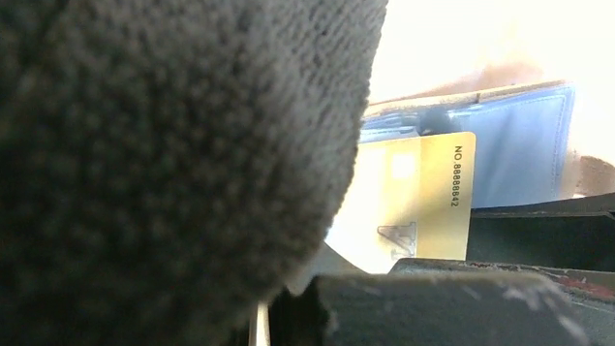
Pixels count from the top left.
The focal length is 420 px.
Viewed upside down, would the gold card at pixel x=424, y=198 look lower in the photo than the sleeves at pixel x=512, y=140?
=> no
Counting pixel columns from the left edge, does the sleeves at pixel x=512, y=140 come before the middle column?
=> no
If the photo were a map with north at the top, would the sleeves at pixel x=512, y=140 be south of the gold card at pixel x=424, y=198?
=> no
